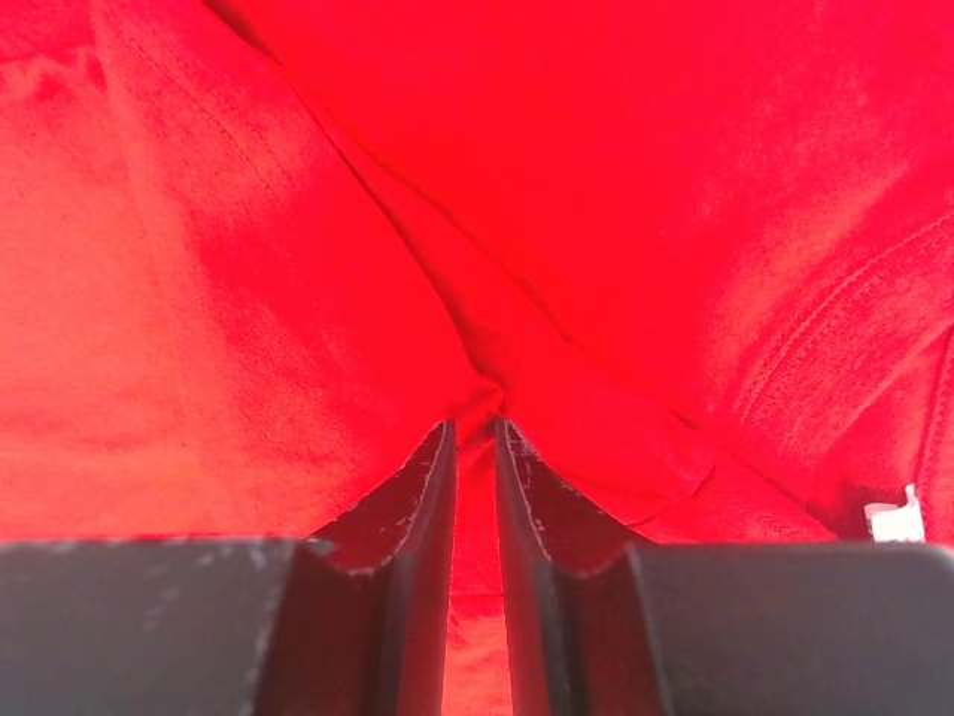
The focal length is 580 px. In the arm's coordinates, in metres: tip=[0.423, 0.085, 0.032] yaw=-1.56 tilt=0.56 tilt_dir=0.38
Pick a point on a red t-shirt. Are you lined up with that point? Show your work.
Red t-shirt: at (476, 410)
Where the gripper would land: (483, 415)
Offset right in the image ~ -0.002 m
Offset up in the image ~ 0.001 m
Image right, in the arm's axes = (cos(yaw), sin(yaw)) = (cos(-1.56), sin(-1.56)) = (0.011, -1.000)
Image up, in the arm's axes = (-sin(yaw), cos(yaw)) = (1.000, 0.011)
Move = offset right * image right + offset up * image up = -0.002 * (0.011, -1.000) + 0.001 * (1.000, 0.011) = (0.001, 0.002) m
Goal = tip + move = (0.423, 0.085) + (0.001, 0.002) = (0.424, 0.087) m
Length of the move = sqrt(0.001**2 + 0.002**2) = 0.002 m
Lined up (within 0.02 m)? 0.002 < 0.02, so yes
